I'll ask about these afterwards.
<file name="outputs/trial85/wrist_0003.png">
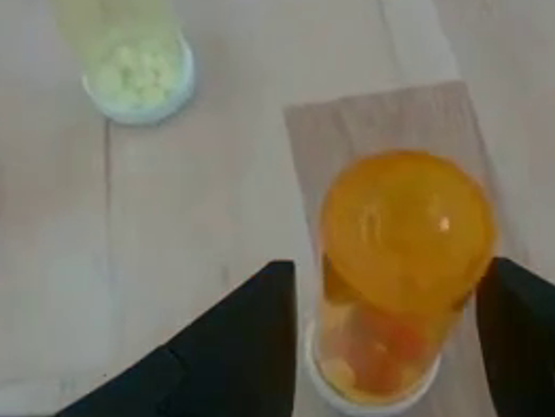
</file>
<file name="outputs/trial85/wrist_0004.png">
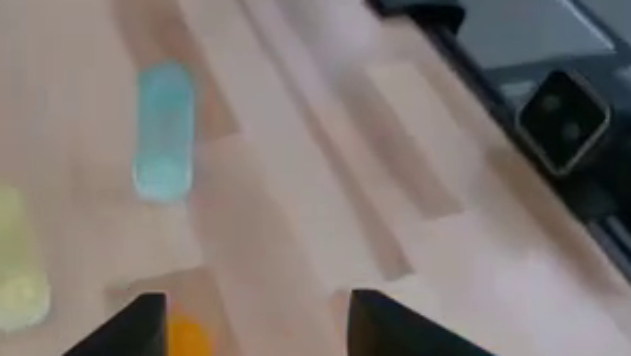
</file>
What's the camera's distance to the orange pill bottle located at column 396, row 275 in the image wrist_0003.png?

8.5 cm from the camera.

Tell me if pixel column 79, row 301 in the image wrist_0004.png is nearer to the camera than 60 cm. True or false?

True.

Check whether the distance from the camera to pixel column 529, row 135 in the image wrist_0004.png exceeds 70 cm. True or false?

False.

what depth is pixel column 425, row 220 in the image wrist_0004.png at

Looks like 33.6 cm.

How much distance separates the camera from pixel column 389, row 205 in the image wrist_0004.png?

33.7 cm from the camera.

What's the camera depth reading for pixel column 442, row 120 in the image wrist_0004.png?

The camera is 39.2 cm from pixel column 442, row 120 in the image wrist_0004.png.

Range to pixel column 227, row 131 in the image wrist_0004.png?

The depth is 34.7 cm.

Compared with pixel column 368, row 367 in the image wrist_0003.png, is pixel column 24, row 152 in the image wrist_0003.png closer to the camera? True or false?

False.

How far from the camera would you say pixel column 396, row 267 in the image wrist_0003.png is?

I'd say 8.5 cm.

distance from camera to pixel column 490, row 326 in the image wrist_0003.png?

About 9.8 cm from the camera.

